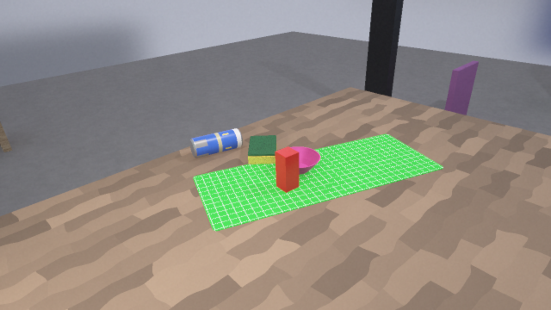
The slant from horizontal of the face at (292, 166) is 90 deg.
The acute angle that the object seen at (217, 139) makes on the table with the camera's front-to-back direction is 64 deg.
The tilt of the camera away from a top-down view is 62 deg.
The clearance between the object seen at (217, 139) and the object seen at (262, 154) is 0.8 inches.
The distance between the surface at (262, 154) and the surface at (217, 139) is 5.3 inches.
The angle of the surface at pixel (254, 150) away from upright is 89 deg.
